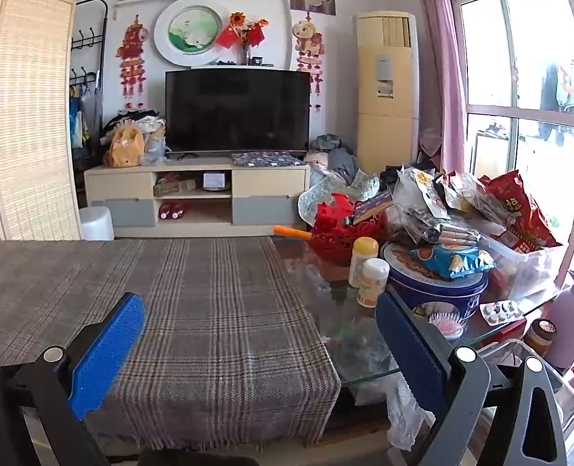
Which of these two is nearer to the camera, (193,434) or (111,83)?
(193,434)

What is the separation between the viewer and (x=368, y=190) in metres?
1.67

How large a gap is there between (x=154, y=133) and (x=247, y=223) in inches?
35.47

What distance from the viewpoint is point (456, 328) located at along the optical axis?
40.8 cm

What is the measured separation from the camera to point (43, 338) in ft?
1.04

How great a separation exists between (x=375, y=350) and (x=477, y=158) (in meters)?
2.16

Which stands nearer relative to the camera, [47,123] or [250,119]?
[47,123]

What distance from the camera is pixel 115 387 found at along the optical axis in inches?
11.11

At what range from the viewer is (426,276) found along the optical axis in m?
0.48

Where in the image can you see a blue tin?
[435, 287]

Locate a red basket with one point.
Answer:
(339, 230)

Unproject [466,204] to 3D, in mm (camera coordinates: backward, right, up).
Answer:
(-578, 424, 58)

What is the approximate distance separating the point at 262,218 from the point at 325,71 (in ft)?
4.26

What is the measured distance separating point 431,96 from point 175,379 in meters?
2.21

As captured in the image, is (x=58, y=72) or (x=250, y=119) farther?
(x=250, y=119)

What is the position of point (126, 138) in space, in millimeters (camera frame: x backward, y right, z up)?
(-1552, -1014, 600)

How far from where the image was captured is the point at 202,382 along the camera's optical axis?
1.056 ft

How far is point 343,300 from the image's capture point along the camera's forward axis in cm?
53.7

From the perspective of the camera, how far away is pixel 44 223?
95.2 cm

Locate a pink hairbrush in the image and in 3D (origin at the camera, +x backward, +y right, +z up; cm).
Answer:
[446,323], at (-41.7, 27.4, -15.5)
